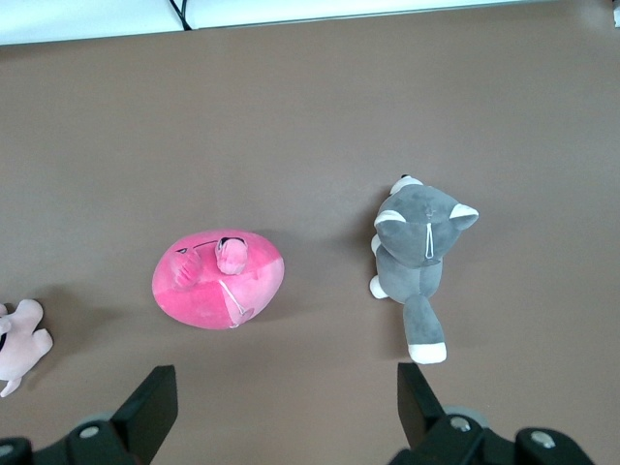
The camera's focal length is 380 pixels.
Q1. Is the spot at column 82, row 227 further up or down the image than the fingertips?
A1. In the image, the spot at column 82, row 227 appears further up.

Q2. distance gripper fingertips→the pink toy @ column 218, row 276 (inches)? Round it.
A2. The fingertips are 13 in from the pink toy @ column 218, row 276.

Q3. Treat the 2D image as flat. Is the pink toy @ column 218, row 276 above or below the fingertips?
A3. In the 2D image, the pink toy @ column 218, row 276 is above the fingertips.

